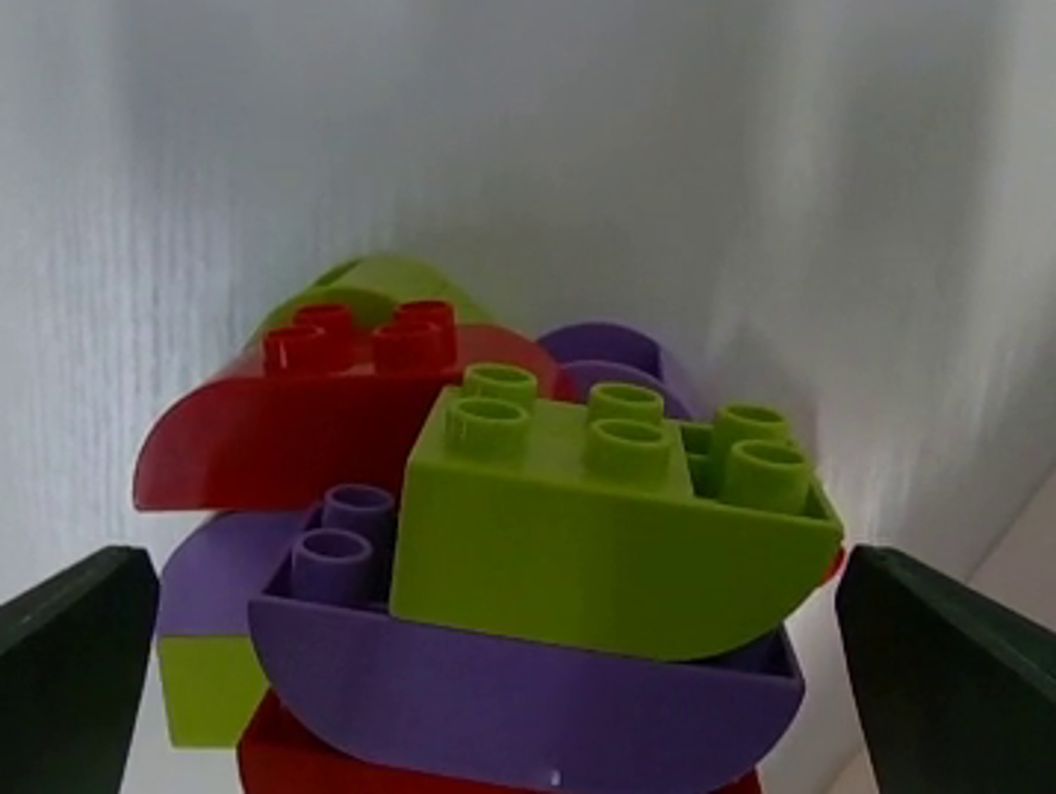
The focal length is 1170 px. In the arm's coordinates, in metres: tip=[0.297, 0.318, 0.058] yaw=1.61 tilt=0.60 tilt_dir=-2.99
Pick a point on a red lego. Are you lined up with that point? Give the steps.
Red lego: pixel (320, 405)
Where the gripper would land, going straight down: (492, 581)
Error right in the picture ≈ -0.024 m
Error up in the picture ≈ 0.020 m
Picture right, in the arm's axes = (cos(yaw), sin(yaw)) = (cos(1.61), sin(1.61)) = (-0.039, 0.999)
Picture up, in the arm's axes = (-sin(yaw), cos(yaw)) = (-0.999, -0.039)
Move = error right × picture right + error up × picture up = -0.024 × (-0.039, 0.999) + 0.020 × (-0.999, -0.039) = (-0.019, -0.025) m
Target = tip + move = (0.297, 0.318) + (-0.019, -0.025) = (0.278, 0.293) m
Distance to move = √((-0.019)² + (-0.025)²) = 0.031 m
Lined up (within 0.02 m)? 0.031 ≥ 0.02, so no
